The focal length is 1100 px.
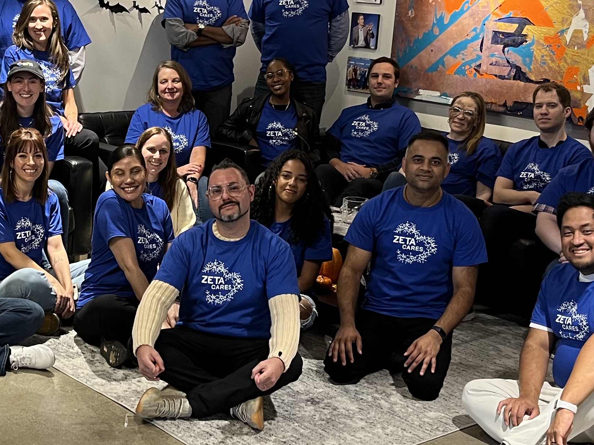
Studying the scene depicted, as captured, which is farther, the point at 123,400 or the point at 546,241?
the point at 546,241

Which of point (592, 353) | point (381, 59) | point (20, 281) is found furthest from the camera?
point (381, 59)

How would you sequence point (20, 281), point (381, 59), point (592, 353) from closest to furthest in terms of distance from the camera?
1. point (592, 353)
2. point (20, 281)
3. point (381, 59)

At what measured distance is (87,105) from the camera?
22.6ft

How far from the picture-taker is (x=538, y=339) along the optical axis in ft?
12.9

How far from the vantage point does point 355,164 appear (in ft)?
21.2

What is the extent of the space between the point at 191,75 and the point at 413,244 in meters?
2.69

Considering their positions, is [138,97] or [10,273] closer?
[10,273]

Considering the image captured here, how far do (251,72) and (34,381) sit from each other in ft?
13.0

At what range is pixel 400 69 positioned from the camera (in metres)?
7.18

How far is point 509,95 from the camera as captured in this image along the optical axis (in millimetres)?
6705

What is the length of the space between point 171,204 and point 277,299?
129 cm

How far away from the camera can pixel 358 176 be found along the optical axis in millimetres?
6428

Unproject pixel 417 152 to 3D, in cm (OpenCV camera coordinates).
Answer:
(49, -29, 462)

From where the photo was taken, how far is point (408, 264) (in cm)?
466

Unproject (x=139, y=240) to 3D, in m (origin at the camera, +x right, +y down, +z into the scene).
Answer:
(-0.68, 0.08, 4.71)

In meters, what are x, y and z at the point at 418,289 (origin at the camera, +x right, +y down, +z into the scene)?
(0.49, 0.28, 4.68)

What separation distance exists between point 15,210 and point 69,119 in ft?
4.28

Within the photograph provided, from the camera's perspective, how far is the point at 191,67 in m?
6.85

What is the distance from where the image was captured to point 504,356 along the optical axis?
5.15 m

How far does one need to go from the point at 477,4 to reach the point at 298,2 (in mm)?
1089

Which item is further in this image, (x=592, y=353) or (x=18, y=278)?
(x=18, y=278)

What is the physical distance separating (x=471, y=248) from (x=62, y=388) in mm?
1750
